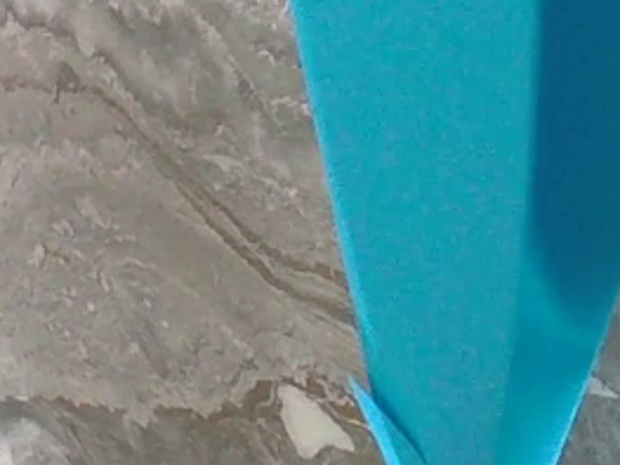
[INFO] the spot at pixel x=463, y=213 z-depth: 121 millimeters
[INFO] farther from lens, the spot at pixel x=12, y=107 or the spot at pixel x=93, y=456: the spot at pixel x=93, y=456
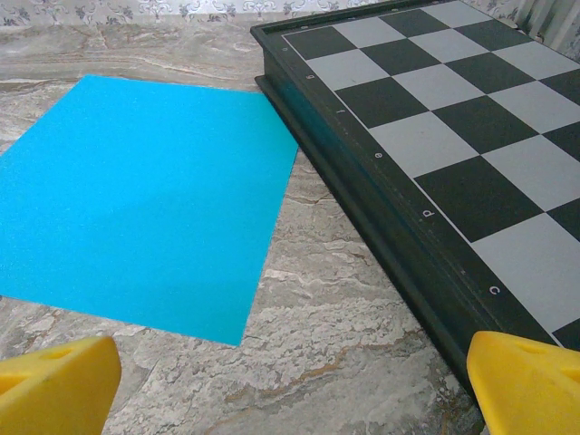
[INFO] the spot at pixel x=434, y=368 z-depth: 149 millimeters
[INFO] farther from lens, the spot at pixel x=275, y=128 or the spot at pixel x=430, y=204: the spot at pixel x=275, y=128
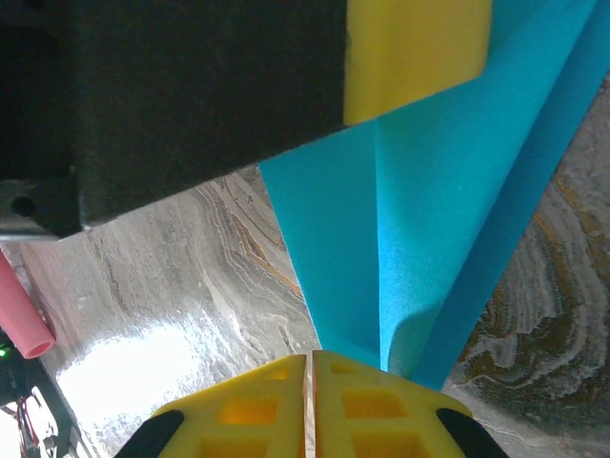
[INFO] the spot at pixel x=203, y=193 z-depth: 143 millimeters
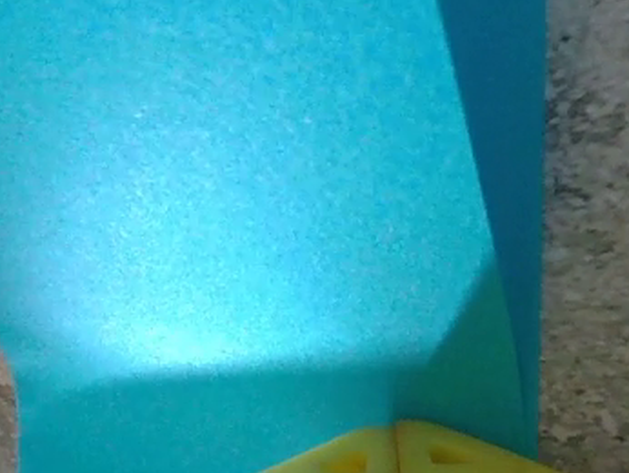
[INFO] the spot at pixel x=162, y=171 z-depth: 94 millimeters
